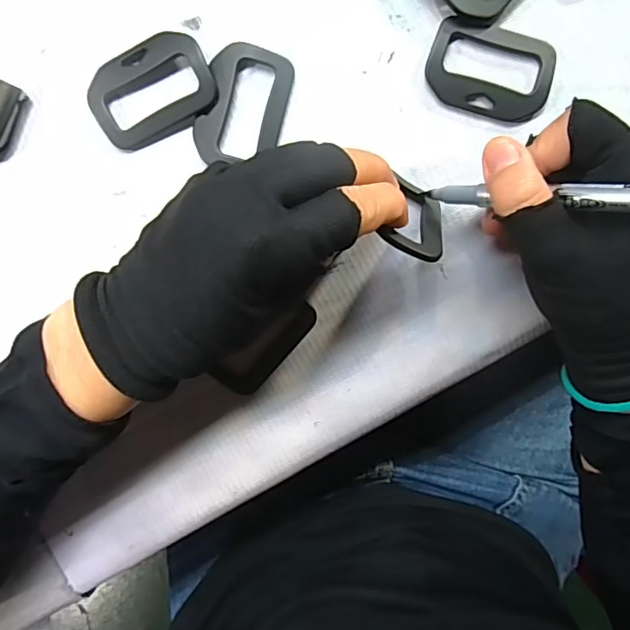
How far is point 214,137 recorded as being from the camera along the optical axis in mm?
253

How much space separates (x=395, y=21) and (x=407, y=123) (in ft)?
0.16

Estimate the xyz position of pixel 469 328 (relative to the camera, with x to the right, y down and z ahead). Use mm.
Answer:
(81, 6, 274)

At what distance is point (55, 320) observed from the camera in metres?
0.21

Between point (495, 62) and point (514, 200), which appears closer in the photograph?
point (514, 200)

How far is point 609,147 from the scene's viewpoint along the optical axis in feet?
0.62

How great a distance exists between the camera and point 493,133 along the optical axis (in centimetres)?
25.4

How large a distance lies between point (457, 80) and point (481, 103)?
17 millimetres

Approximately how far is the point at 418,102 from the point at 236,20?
99 millimetres

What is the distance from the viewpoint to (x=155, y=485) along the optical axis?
287 millimetres

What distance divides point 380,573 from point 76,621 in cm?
106.3

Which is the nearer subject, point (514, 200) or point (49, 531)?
point (514, 200)

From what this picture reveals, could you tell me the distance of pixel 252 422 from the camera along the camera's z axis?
282mm

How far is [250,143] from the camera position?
255 millimetres

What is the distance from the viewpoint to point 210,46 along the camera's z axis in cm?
25.0

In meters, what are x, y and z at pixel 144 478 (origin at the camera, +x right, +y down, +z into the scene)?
(-0.089, 0.085, 0.286)

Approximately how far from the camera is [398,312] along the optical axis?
272mm

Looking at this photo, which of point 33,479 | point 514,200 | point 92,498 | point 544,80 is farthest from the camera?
point 92,498

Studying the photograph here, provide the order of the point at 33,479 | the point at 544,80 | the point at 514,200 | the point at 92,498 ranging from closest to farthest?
1. the point at 514,200
2. the point at 33,479
3. the point at 544,80
4. the point at 92,498

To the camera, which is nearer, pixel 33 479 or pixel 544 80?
pixel 33 479

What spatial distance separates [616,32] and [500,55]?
0.06 meters

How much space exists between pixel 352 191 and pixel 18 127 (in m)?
0.18

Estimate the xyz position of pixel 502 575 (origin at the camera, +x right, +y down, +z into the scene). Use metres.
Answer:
(0.128, 0.174, 0.370)
